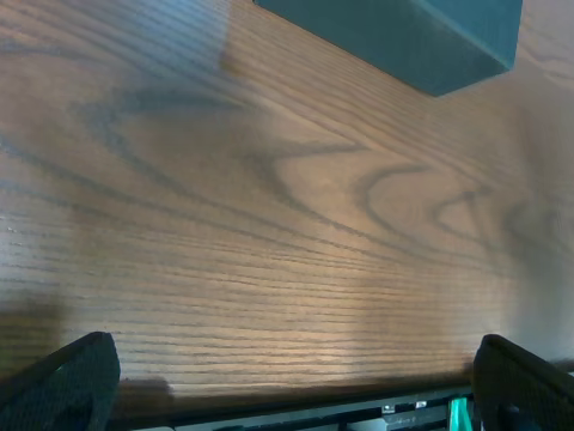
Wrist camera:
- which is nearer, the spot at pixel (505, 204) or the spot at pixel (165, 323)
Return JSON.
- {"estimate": "spot at pixel (165, 323)"}
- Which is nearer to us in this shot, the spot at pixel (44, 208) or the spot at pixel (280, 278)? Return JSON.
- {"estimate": "spot at pixel (44, 208)"}
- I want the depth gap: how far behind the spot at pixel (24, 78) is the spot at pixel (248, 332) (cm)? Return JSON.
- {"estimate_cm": 6.5}
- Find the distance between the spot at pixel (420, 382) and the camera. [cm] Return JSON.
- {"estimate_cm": 36.3}
